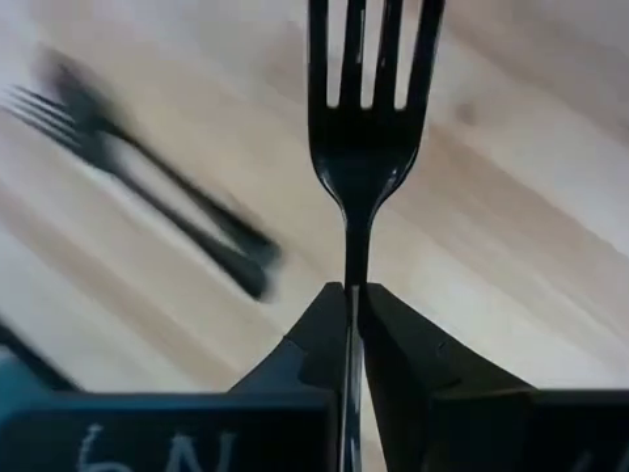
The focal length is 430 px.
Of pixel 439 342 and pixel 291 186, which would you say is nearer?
pixel 439 342

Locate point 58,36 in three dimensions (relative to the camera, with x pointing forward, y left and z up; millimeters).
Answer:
(233, 140, 109)

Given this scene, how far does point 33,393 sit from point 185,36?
261 mm

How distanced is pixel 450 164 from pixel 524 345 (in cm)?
9.4

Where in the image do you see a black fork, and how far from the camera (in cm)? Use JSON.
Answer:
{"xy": [366, 125], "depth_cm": 9.8}

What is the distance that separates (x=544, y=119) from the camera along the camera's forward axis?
17.5 centimetres

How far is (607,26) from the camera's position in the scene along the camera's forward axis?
15.9 centimetres

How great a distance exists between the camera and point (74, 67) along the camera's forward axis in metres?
0.235

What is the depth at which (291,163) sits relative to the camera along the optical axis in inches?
8.50

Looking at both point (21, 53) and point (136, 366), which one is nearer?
point (21, 53)

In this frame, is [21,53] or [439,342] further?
[21,53]

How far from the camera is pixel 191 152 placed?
0.230 meters

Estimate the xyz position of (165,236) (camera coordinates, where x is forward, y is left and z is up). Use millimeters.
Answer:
(250, 87, 0)

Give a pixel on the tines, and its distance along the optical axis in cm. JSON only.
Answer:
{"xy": [387, 55], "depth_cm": 9.7}

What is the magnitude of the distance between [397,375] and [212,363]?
212mm

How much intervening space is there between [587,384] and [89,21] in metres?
0.309

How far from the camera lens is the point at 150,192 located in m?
0.245

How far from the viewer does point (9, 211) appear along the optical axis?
0.277m

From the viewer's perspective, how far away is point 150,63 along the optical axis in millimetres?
222
